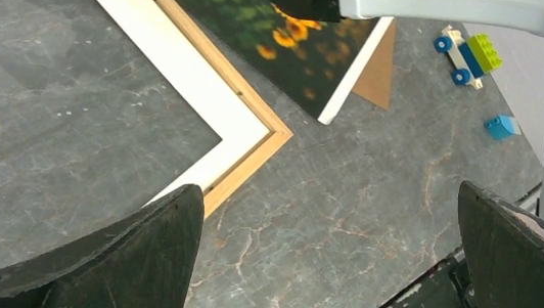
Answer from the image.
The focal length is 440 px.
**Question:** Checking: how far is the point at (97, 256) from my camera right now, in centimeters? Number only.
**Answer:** 9.2

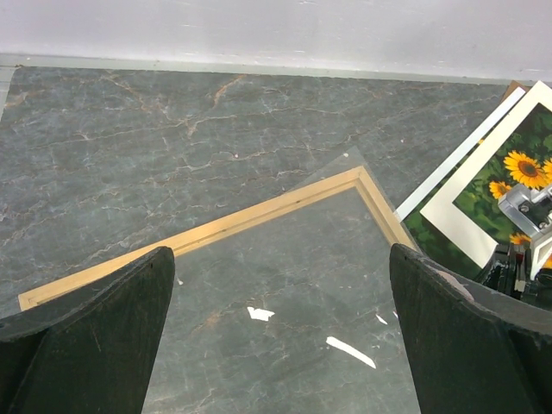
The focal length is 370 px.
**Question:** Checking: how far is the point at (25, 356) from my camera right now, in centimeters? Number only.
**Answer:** 6.5

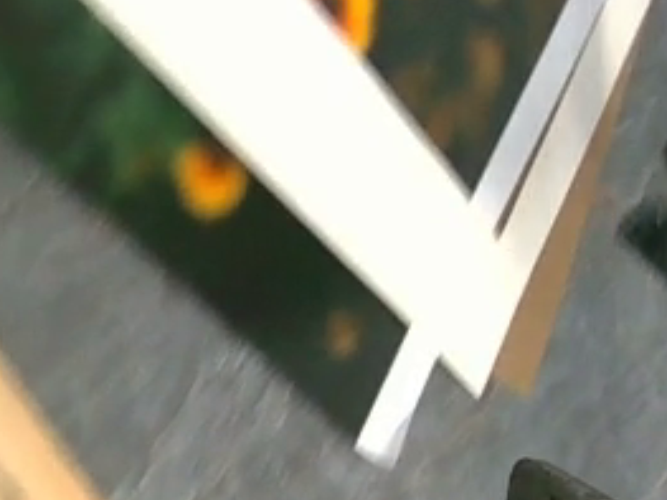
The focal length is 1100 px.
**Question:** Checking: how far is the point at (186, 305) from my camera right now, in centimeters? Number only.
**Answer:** 29.5

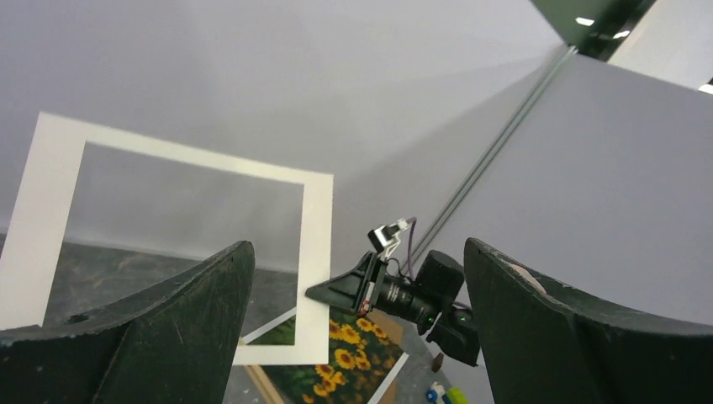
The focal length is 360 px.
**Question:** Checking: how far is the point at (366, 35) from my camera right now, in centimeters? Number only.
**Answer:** 78.7

